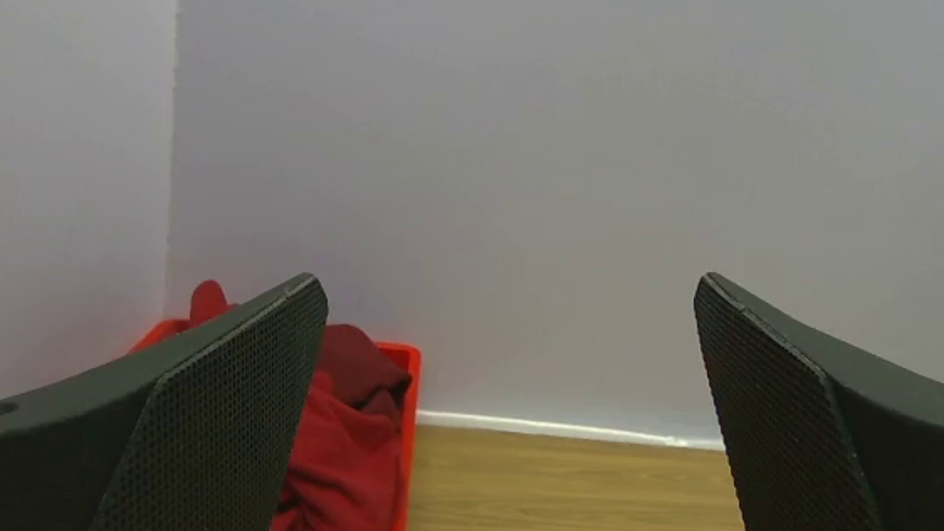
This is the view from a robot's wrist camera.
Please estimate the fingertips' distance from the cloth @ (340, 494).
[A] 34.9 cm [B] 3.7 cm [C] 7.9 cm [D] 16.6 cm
A
